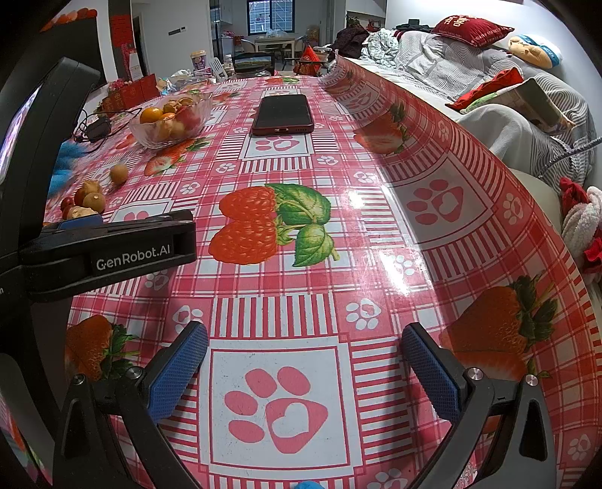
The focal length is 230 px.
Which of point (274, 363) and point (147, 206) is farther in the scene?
point (147, 206)

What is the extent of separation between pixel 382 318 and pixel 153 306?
0.134 m

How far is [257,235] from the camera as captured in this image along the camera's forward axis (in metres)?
0.152

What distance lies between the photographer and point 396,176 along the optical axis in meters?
0.186

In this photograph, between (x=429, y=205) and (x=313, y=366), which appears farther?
(x=429, y=205)

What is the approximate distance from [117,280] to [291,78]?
609 millimetres

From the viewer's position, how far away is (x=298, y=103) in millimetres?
296

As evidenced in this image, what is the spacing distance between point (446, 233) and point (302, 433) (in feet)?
0.489

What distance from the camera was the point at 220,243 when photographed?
148 millimetres

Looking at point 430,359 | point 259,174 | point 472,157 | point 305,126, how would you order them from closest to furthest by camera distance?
point 430,359 → point 472,157 → point 259,174 → point 305,126

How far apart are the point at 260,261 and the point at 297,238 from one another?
2.8 centimetres

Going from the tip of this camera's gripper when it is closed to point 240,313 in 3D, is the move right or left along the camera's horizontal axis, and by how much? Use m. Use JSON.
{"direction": "left", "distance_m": 0.035}

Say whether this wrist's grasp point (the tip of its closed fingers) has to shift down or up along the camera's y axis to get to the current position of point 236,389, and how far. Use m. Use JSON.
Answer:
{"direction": "down", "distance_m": 0.027}

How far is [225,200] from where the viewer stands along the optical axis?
172 millimetres

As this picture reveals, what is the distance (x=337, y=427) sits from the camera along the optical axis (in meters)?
0.084

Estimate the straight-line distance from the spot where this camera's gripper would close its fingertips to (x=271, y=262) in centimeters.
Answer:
4.0

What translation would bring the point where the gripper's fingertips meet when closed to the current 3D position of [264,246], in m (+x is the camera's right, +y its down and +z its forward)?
(-0.026, -0.043, 0.017)

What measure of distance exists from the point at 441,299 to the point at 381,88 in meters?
0.285

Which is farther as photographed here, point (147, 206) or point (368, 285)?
point (147, 206)

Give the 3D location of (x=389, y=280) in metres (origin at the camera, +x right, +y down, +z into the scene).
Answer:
(0.051, 0.014, 0.130)

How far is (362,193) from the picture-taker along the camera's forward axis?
176 millimetres

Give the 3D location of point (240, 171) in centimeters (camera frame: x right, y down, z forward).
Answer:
(-5.8, -7.9, 19.8)

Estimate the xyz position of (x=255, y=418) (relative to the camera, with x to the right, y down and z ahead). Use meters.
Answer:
(-0.022, 0.075, 0.087)

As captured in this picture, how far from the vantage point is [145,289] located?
125mm

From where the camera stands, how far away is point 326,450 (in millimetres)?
77

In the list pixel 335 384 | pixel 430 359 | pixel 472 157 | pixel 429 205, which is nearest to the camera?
pixel 430 359

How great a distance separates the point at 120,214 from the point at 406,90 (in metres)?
0.309
